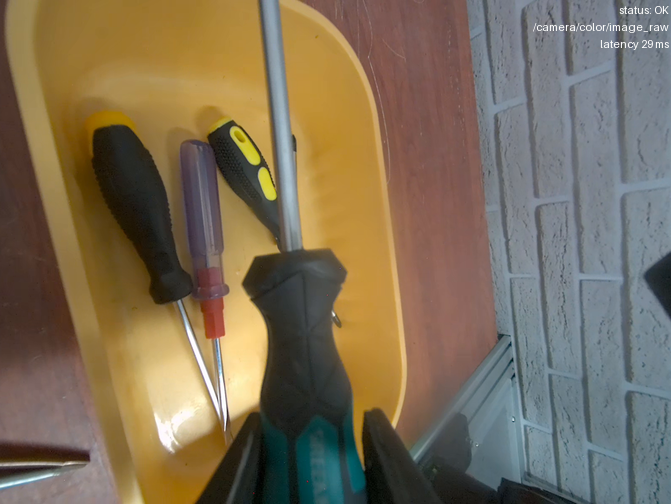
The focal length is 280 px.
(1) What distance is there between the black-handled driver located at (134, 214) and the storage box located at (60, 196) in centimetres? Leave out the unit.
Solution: 4.5
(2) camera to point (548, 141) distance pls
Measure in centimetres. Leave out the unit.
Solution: 43.6
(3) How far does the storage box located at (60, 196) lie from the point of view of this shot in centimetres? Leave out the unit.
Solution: 8.2
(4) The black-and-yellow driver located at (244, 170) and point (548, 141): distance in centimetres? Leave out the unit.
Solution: 46.5
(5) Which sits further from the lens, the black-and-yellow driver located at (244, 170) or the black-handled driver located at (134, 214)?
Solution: black-and-yellow driver
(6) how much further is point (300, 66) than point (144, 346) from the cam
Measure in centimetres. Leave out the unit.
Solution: 2.6
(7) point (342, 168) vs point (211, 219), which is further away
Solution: point (342, 168)
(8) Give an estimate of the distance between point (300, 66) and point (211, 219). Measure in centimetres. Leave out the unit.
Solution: 10.1
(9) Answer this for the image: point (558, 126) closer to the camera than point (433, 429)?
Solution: no
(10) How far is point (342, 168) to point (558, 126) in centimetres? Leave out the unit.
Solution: 39.6
